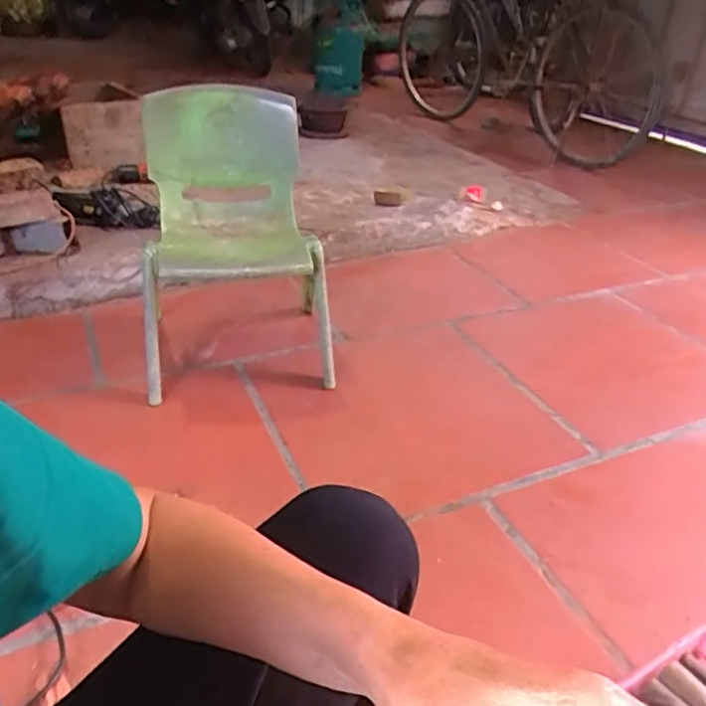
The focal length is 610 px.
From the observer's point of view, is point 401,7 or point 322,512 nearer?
point 322,512

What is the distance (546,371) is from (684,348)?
0.355 meters

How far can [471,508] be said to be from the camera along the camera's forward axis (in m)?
0.953

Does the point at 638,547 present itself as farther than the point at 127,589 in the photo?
Yes

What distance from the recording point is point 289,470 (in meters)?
1.016

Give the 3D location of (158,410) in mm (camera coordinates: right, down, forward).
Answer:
(-354, 104, 1115)

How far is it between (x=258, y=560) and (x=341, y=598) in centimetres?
6.4

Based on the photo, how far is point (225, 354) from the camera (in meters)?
1.289

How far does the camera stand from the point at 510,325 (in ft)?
4.808

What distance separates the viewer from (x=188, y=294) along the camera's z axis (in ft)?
4.856

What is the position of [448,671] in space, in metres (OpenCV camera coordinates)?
(0.035, 0.118, 0.226)

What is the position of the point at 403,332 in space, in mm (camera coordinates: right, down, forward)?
(118, -48, 1437)

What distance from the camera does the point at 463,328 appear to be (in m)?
1.431

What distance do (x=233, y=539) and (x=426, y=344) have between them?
1.063 m

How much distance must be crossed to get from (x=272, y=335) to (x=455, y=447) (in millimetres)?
496

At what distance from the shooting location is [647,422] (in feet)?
4.006

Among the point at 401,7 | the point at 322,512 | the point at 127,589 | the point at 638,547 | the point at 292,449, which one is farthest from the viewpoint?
the point at 401,7

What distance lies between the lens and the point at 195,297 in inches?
57.23

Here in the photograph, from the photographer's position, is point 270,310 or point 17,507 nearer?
point 17,507

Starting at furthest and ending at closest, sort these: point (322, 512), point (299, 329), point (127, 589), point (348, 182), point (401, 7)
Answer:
1. point (401, 7)
2. point (348, 182)
3. point (299, 329)
4. point (322, 512)
5. point (127, 589)

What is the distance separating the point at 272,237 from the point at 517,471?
0.616m

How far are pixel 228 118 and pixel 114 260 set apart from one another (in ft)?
1.546

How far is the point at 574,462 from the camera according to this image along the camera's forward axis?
1.059 m
